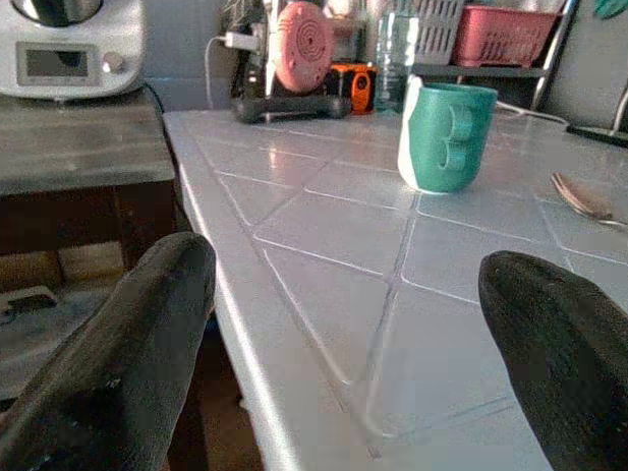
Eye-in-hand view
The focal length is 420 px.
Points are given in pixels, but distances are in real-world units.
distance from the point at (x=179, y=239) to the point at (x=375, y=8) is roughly 81 centimeters
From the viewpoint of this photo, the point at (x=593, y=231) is 32 centimeters away.
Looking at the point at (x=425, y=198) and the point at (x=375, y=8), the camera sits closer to the point at (x=425, y=198).
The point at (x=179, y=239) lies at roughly 9 centimeters from the camera.
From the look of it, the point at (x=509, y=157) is 52 centimeters from the camera.
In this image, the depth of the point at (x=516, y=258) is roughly 9 centimeters.
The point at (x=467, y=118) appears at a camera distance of 33 centimeters.
